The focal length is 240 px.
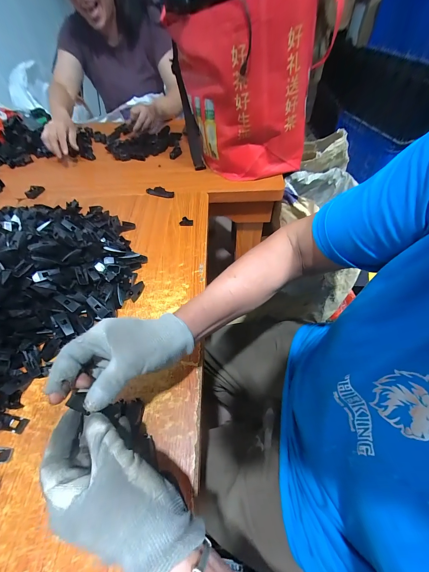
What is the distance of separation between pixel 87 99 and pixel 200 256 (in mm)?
1151

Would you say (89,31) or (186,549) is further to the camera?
(89,31)

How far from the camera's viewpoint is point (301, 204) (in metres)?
0.68

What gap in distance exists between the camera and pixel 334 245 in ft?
0.93

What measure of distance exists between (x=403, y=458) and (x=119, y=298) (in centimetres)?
41.2

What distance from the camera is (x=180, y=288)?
17.36 inches

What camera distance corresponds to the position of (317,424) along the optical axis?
0.946 feet

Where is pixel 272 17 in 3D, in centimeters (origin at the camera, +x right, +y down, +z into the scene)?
(10.4, -47.7, 46.7)

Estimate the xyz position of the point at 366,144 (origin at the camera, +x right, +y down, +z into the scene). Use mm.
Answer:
(1017, -925, 1671)

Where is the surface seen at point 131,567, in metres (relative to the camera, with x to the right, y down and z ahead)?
(-0.055, 0.189, 0.142)

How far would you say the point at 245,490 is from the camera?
1.037ft

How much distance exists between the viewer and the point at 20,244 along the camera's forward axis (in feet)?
1.26

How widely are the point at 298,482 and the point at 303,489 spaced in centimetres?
1.0

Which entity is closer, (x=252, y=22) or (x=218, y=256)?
(x=252, y=22)

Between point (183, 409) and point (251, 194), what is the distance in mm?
549

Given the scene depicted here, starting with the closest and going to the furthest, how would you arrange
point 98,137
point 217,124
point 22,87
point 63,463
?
point 63,463 → point 217,124 → point 98,137 → point 22,87

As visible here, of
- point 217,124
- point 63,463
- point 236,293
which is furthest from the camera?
point 217,124

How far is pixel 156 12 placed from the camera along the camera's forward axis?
98.8 cm

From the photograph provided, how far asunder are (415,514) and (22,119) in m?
1.28

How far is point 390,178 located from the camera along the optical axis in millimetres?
233

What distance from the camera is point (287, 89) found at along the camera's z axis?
542 mm

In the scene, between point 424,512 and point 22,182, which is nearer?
point 424,512

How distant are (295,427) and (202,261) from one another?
331mm
